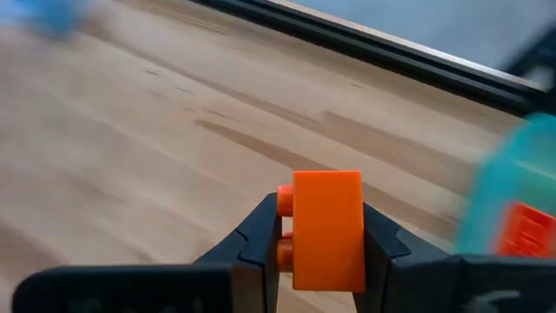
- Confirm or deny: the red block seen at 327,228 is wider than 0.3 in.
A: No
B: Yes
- B
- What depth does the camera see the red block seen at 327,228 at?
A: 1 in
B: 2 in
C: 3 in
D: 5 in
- C
